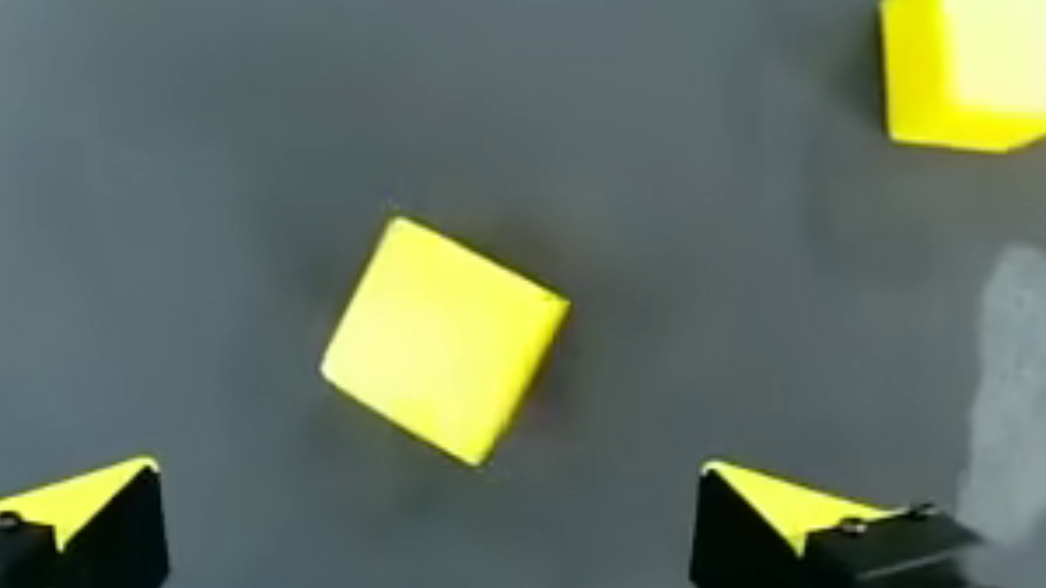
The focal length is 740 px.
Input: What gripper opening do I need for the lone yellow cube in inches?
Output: ~1.3 inches
